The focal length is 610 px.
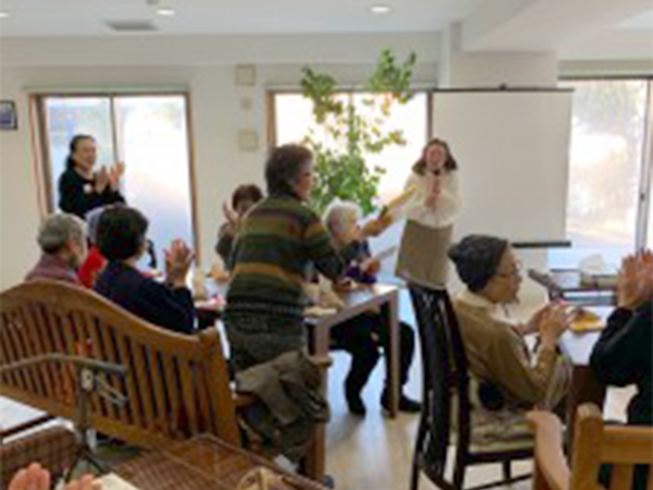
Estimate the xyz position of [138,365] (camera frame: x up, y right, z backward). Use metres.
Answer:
(-0.33, -0.51, -1.66)

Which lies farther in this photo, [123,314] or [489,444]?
[489,444]

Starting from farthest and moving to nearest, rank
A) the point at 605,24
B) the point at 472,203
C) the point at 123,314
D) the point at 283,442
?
the point at 472,203, the point at 605,24, the point at 283,442, the point at 123,314

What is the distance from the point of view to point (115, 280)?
192 cm

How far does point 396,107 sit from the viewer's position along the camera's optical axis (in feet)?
17.8

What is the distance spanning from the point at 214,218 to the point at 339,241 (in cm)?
309

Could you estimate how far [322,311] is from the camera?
2.56 metres

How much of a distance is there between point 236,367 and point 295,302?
32cm

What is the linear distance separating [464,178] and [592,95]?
1.65m

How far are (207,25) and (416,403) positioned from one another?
3483 mm

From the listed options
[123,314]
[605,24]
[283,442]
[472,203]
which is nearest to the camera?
[123,314]

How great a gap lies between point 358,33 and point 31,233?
11.8ft

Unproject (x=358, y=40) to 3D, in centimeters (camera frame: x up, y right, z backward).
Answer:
(181, 28, -538)

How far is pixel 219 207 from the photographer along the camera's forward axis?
5.84 metres

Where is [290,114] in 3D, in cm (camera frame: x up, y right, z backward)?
(122, -34, -571)

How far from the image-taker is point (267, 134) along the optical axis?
18.6ft

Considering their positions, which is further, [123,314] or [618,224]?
[618,224]

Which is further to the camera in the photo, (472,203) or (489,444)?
(472,203)

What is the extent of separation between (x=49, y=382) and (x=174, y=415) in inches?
20.1

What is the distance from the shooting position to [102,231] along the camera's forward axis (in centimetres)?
194

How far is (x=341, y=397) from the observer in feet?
10.8

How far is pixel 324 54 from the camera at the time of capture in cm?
541

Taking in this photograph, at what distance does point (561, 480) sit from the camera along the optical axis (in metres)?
1.23
